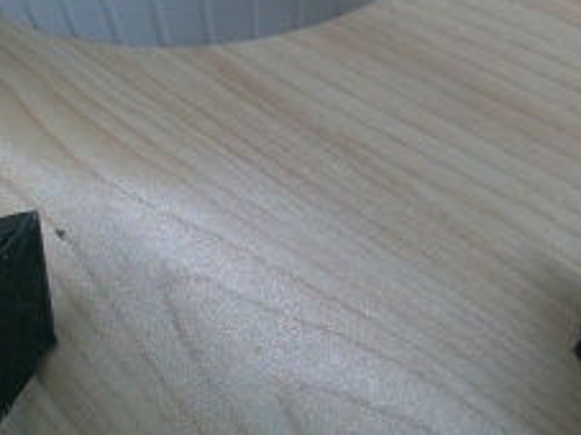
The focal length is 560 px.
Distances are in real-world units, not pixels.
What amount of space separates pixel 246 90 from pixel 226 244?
3.5 centimetres

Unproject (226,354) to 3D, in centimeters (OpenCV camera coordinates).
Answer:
(-1.1, 2.3, 9.4)

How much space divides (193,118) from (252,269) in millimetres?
35

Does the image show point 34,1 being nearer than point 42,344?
No

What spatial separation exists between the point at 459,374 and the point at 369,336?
0.052ft

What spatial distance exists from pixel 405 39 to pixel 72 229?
0.08 meters

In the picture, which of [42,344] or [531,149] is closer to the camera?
[42,344]

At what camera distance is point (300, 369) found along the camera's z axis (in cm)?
9.4

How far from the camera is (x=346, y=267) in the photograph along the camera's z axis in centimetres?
10.2

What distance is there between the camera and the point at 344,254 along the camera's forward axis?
0.10 meters

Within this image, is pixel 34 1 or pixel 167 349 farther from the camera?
pixel 34 1

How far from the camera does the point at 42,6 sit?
0.382 feet

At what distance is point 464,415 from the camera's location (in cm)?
9.2

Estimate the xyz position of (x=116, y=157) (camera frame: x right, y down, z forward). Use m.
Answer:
(-0.035, -0.012, 0.110)

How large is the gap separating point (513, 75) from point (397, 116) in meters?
0.03

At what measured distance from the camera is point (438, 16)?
12.8cm

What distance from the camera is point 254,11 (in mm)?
117

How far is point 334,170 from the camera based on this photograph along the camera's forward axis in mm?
110

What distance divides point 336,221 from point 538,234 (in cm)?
3.8

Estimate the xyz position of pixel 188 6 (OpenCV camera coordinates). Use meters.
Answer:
(-0.021, -0.044, 0.113)

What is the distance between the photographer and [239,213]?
0.10 m
